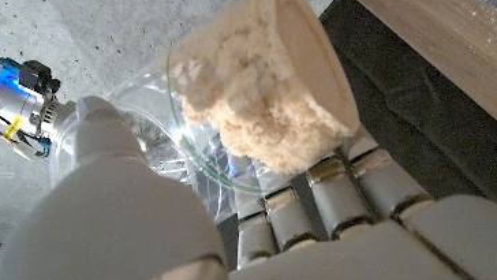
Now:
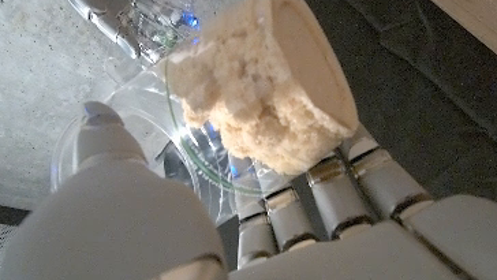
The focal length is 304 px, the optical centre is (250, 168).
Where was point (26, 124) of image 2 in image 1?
[35, 167]
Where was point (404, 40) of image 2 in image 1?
[410, 103]
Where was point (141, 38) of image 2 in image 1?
hidden
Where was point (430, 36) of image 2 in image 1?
[436, 101]
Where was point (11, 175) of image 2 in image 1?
[16, 215]
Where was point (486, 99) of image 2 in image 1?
out of view
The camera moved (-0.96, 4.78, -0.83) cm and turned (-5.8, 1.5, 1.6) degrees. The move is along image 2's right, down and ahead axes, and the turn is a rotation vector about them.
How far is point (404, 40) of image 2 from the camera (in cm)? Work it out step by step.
In image 1: (410, 103)
Lens distortion: small, but non-square pixels can throw off triangulation
Depth by eye ≈ 63.2 cm
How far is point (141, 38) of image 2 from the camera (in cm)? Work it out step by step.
In image 1: hidden, so can't triangulate
Depth by eye ≈ 38.3 cm
